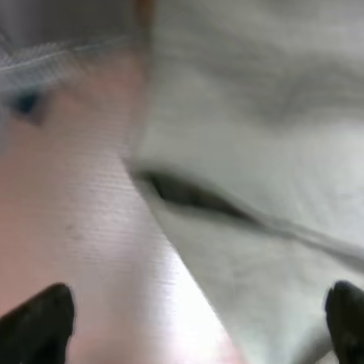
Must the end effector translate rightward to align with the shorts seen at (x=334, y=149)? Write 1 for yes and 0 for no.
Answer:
1
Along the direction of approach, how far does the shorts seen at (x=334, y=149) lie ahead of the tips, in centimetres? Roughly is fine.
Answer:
13 centimetres
